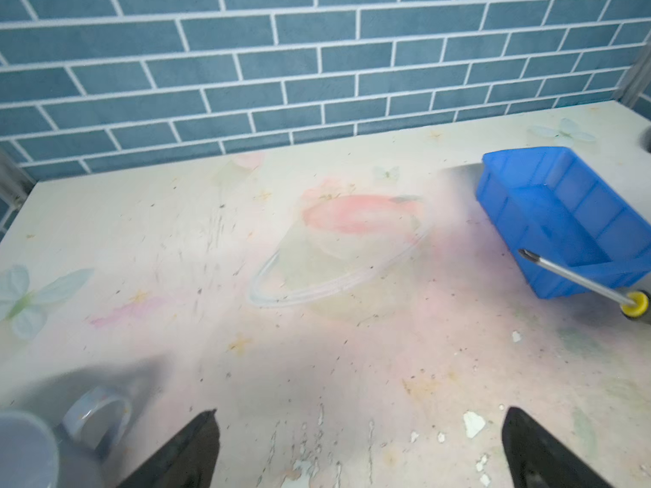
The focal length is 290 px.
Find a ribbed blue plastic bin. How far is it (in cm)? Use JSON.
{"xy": [555, 212], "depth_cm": 40.6}
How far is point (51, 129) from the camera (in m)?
0.426
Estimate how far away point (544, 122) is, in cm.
59.5
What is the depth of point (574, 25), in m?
0.534
